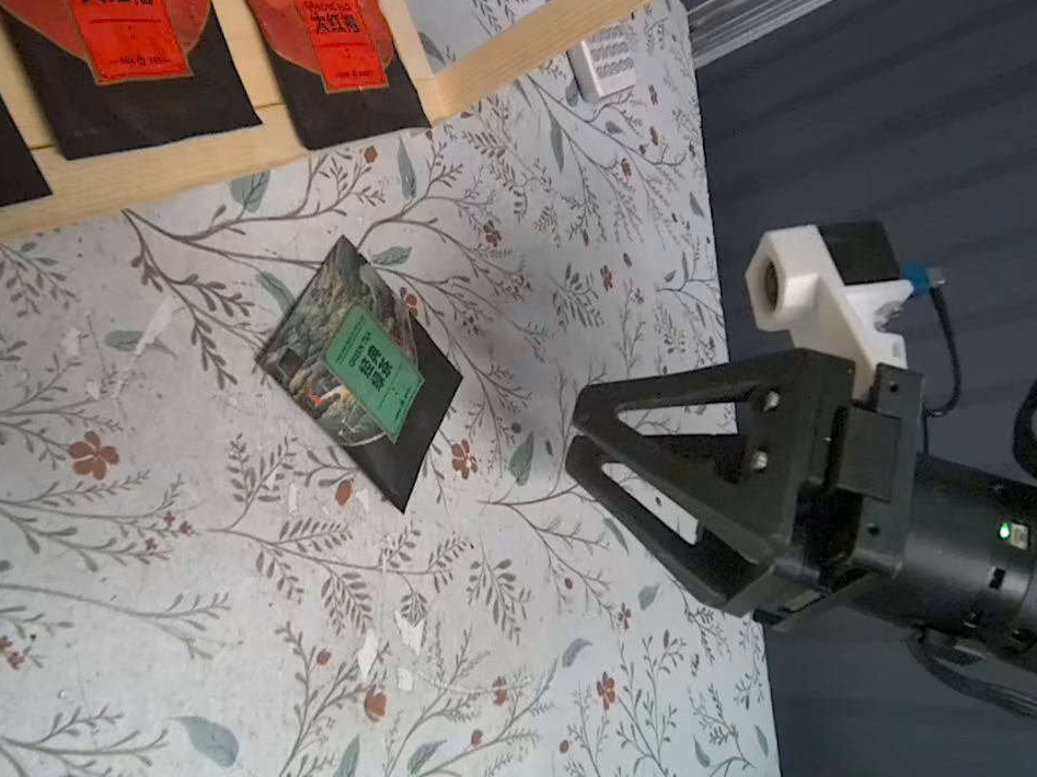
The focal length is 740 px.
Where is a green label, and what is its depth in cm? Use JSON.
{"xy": [364, 357], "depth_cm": 31.5}
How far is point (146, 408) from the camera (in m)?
0.24
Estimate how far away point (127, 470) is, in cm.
23.6
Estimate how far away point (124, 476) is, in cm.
23.4
